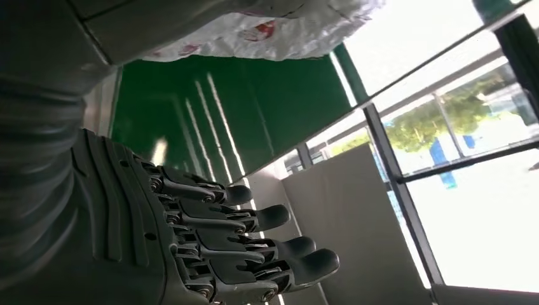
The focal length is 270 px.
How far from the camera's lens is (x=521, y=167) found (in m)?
1.982

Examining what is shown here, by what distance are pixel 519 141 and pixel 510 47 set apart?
2.274 feet

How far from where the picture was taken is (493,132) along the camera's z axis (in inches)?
82.35

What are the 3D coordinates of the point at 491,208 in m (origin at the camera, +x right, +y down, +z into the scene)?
(1.756, 0.414, 2.147)

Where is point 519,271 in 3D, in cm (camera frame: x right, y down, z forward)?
(188.0, 87.0, 204.2)

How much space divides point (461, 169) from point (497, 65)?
0.840 metres

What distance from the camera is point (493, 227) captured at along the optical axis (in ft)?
7.050

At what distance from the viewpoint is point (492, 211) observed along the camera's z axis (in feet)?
7.016

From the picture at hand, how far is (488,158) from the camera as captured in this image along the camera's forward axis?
2.122 meters

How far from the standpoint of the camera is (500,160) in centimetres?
207.2

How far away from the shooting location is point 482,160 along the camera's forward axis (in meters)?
2.167

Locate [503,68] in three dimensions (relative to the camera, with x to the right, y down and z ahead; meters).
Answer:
(1.739, -0.651, 2.016)

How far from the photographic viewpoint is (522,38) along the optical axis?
1.907 meters

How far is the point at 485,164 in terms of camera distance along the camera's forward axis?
215.1cm

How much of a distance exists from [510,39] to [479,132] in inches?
27.01
